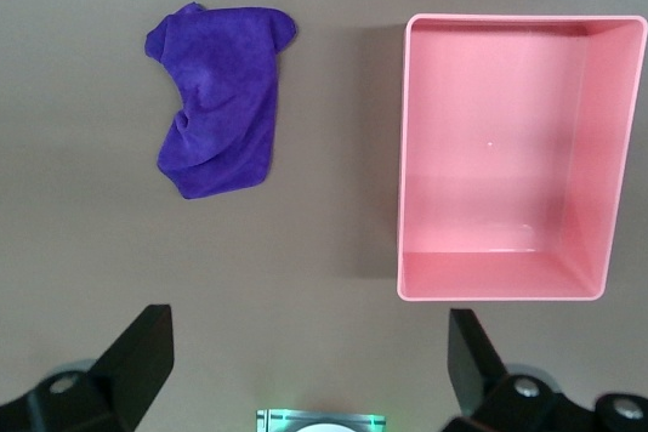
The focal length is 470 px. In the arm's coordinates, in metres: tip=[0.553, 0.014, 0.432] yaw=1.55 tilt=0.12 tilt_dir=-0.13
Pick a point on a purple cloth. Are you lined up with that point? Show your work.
Purple cloth: at (217, 52)
Where the gripper would land: (338, 111)
Gap right in the image: about -0.140 m
Gap up in the image: about 0.076 m
Image right, in the arm's axes = (cos(yaw), sin(yaw)) = (cos(1.55), sin(1.55)) = (0.021, 1.000)
Image up, in the arm's axes = (-sin(yaw), cos(yaw)) = (-1.000, 0.021)
Move = gap right * image right + gap up * image up = -0.140 * (0.021, 1.000) + 0.076 * (-1.000, 0.021) = (-0.079, -0.138) m
New position = tip + move = (0.553, 0.014) + (-0.079, -0.138) = (0.474, -0.124) m
Distance to move = sqrt((-0.079)^2 + (-0.138)^2) = 0.159 m
Lined up (within 0.02 m)? 0.159 >= 0.02, so no
